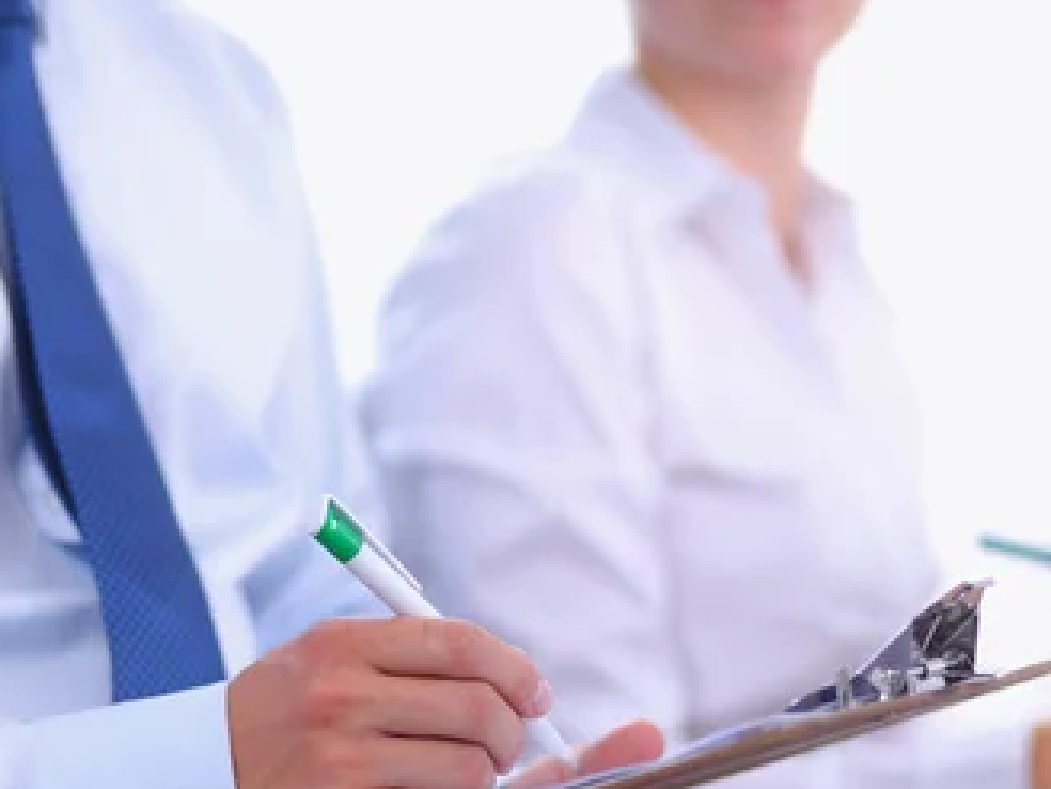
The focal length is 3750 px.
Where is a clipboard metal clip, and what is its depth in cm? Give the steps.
Position in the image: (911, 655)
Opposite edges: (793, 713), (991, 582)
Size in the image = √((991 - 793)² + (713 - 582)²) = 237 px
Actual size ≈ 6.3 cm
Depth = focal length × actual size / size in the image = 3750 × 6.3 / 237 = 99.7 cm
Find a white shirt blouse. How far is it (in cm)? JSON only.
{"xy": [690, 505], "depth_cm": 143.4}
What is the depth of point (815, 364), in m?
1.522
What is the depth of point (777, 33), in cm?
152.0
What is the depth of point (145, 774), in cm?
110.3
